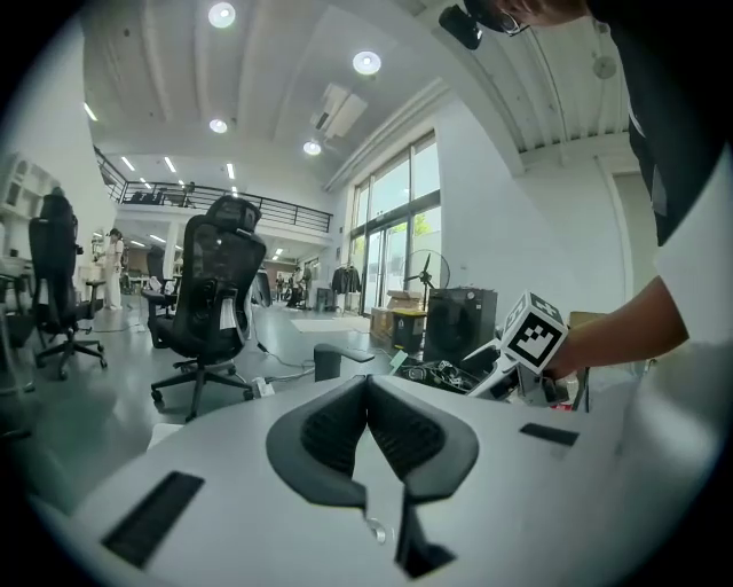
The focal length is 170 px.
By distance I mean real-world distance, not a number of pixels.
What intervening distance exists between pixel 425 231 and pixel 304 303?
549.5cm

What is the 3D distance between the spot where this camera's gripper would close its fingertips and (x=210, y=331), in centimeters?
98.7

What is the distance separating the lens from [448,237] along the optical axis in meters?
2.663

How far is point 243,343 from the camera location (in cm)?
87.8

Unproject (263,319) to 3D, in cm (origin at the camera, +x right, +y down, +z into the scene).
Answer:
(-226.0, 62.6, 350.1)

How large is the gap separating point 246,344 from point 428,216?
396.9cm

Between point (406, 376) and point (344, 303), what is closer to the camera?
point (406, 376)

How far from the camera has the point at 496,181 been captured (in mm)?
1947

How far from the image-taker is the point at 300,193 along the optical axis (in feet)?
20.413

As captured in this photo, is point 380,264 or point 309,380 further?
point 380,264

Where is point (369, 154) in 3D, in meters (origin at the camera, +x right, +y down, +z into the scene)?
(0.113, -4.465, 4.788)

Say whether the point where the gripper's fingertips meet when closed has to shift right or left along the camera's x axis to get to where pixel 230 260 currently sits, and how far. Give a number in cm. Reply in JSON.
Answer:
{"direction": "left", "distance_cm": 74.4}

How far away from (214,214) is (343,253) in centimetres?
560.9

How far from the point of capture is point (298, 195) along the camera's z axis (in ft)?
20.325

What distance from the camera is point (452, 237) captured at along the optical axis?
102.30 inches

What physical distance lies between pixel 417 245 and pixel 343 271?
2.432m

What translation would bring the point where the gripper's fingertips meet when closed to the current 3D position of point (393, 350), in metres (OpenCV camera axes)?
(0.389, 0.801, 2.298)

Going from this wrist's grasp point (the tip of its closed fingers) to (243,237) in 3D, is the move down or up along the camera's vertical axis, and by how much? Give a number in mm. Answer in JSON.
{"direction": "up", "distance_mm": 348}

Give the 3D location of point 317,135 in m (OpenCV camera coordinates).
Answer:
(-1.646, -5.328, 4.651)

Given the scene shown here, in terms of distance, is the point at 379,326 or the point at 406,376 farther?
the point at 379,326

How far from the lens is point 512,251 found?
1.843 metres

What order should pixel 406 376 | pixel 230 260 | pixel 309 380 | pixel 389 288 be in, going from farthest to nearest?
pixel 389 288 → pixel 406 376 → pixel 309 380 → pixel 230 260

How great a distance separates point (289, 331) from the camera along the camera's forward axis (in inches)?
110.30

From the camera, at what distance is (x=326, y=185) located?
21.724ft

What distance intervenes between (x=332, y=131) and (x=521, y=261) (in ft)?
20.020

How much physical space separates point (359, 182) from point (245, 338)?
6.799m

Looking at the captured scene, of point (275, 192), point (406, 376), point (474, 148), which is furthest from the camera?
point (275, 192)
